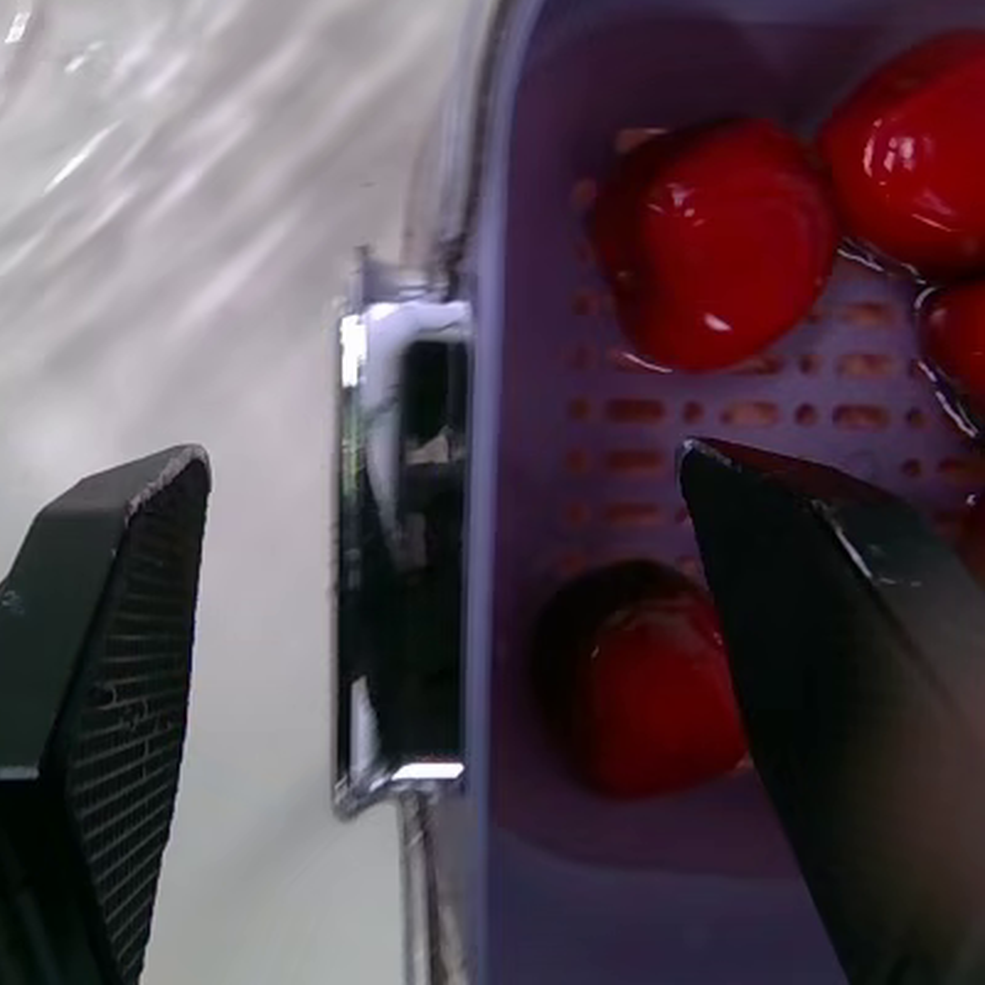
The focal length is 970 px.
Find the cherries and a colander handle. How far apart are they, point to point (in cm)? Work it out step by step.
Cherries: pixel (720, 235), depth: about 12.2 cm
Colander handle: pixel (397, 542), depth: about 8.2 cm
Offset in the image plane: about 5.3 cm
Depth offset = 12.2 - 8.2 = 4.0 cm
Distance = sqrt(offset in the image plane^2 + depth offset^2) = sqrt(5.3^2 + 4.0^2) = 6.6 cm
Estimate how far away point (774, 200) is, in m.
0.122
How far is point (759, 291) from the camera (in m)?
0.124
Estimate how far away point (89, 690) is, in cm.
6.4
